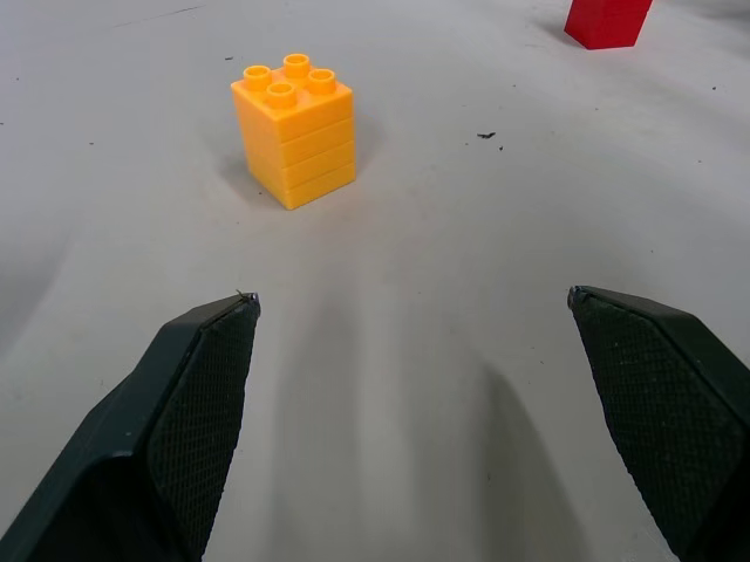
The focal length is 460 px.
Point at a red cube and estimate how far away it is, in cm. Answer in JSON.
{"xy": [602, 24], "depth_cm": 26.2}
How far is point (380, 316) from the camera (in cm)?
14.4
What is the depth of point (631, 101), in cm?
23.6
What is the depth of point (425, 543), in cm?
10.1
